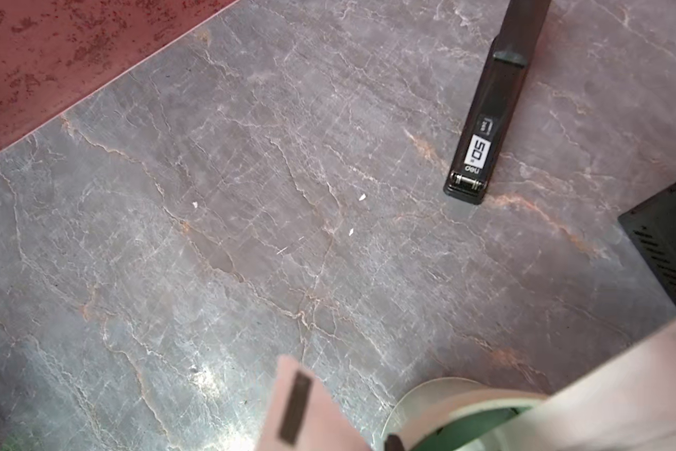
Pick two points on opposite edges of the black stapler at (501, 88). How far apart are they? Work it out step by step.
Real size: about 3.1 cm
Opposite edges: (478, 80), (520, 95)
Size in pixels = sqrt((520 - 478)^2 + (95 - 80)^2) = 45 px
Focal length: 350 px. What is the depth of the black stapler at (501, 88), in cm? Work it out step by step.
Depth = focal length * real size / size in pixels = 350 * 3.1 / 45 = 24.1 cm
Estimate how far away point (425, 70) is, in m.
0.306
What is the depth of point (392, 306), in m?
0.263
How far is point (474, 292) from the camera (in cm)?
26.1
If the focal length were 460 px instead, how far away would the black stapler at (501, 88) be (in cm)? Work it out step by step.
Depth = focal length * real size / size in pixels = 460 * 3.1 / 45 = 31.7 cm
